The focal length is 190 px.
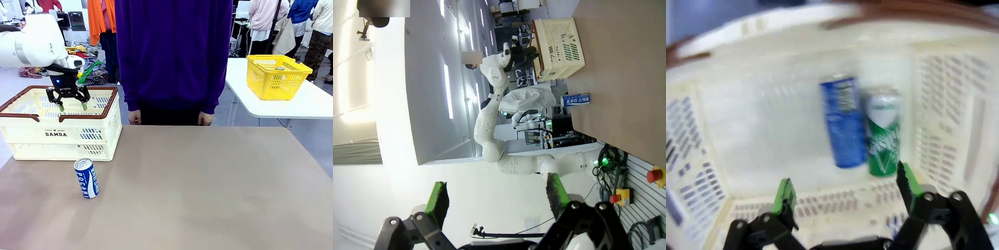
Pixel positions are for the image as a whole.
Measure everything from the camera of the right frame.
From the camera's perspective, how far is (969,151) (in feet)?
0.56

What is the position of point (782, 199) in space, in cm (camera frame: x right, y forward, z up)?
(-3.2, 11.2, -4.5)

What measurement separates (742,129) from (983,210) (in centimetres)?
35.2

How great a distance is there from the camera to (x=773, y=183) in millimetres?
324

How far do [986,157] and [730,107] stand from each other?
1.139ft

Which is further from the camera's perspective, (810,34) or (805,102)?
(805,102)

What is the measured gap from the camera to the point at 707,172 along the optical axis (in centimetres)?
26.6

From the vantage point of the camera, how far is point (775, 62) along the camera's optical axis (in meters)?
0.26

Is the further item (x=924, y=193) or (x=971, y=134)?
(x=971, y=134)

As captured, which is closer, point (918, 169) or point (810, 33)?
point (810, 33)

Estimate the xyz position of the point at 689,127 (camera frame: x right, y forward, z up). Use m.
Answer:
(-0.223, 0.235, 0.001)

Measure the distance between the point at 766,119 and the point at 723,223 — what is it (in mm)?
199

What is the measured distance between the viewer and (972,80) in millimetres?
151

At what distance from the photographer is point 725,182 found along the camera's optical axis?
1.022ft

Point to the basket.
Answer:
(744, 120)

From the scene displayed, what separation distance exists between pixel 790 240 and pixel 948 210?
81 millimetres

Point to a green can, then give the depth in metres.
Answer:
(883, 138), 0.258 metres

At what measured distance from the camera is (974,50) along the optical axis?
0.444ft

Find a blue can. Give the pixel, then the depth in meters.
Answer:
(843, 125), 0.249 meters

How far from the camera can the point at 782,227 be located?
88 millimetres
